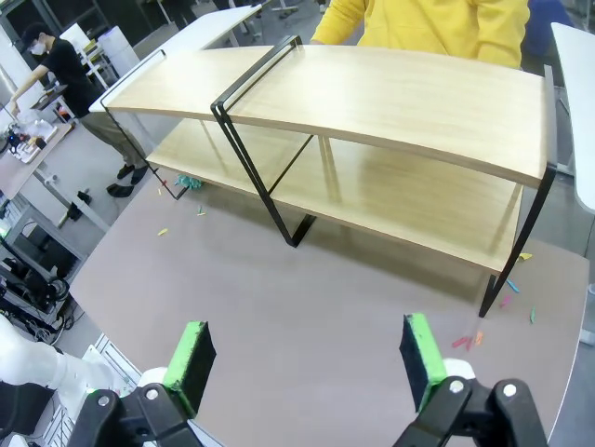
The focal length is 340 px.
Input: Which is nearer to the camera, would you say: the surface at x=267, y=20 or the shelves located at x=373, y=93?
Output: The shelves located at x=373, y=93
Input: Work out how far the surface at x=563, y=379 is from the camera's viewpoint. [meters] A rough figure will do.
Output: About 0.39 meters
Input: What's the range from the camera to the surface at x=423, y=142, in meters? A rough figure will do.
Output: About 0.31 meters
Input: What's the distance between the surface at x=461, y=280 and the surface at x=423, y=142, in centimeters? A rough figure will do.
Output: About 35 centimeters
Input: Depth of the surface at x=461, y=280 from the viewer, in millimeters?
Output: About 555 millimeters
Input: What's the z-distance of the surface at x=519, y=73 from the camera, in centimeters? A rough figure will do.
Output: About 34 centimeters
